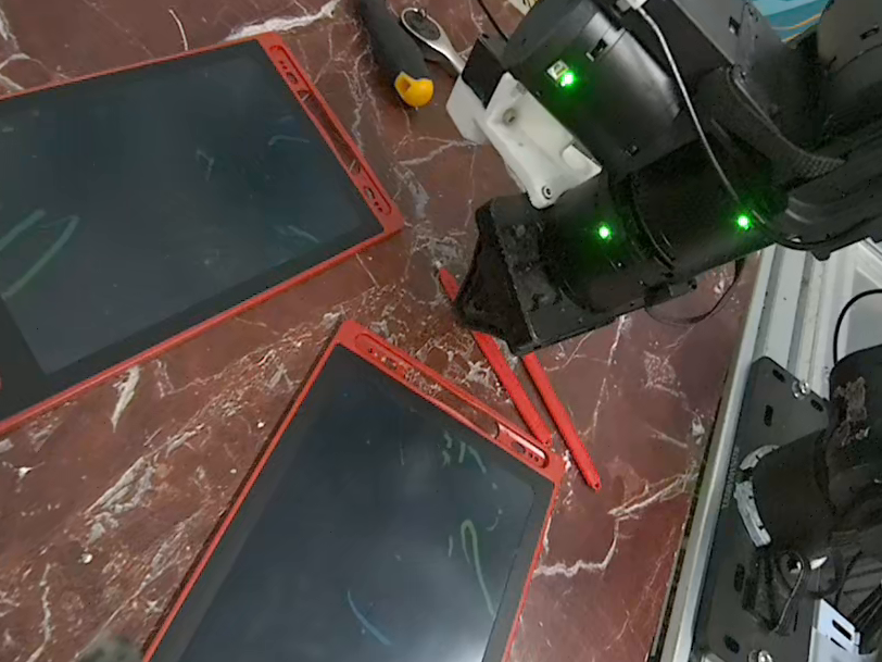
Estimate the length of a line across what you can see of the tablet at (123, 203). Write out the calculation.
Real size ~ 14.2 cm
Edge pixels: (63, 83), (189, 335)
Apparent size = sqrt((189 - 63)**2 + (335 - 83)**2) = 282 px
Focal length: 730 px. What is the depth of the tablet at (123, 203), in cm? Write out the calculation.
Distance from the camera = focal length * real size / apparent size = 730 * 14.2 / 282 = 36.8 cm
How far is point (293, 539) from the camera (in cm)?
32.7
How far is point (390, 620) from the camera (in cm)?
33.0
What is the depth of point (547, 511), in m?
0.394
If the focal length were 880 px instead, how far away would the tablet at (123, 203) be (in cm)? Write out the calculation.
Distance from the camera = focal length * real size / apparent size = 880 * 14.2 / 282 = 44.3 cm
